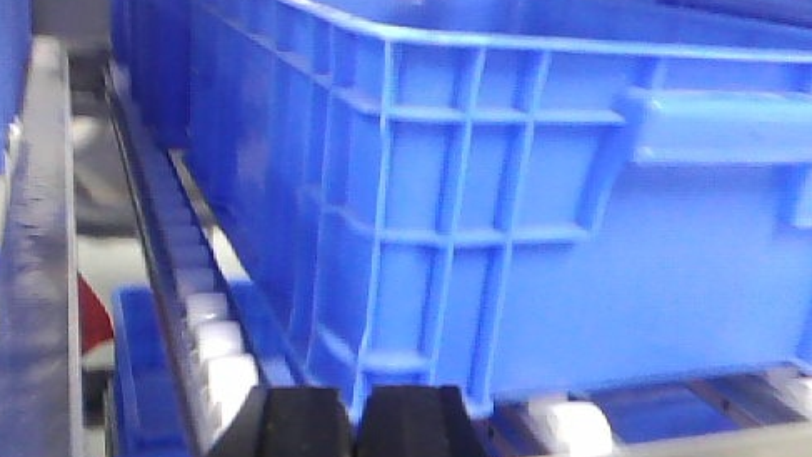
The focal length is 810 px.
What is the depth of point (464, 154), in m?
0.302
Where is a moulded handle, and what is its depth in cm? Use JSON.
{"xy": [682, 125], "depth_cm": 31.6}
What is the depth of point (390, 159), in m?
0.301
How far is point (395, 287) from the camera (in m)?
0.321
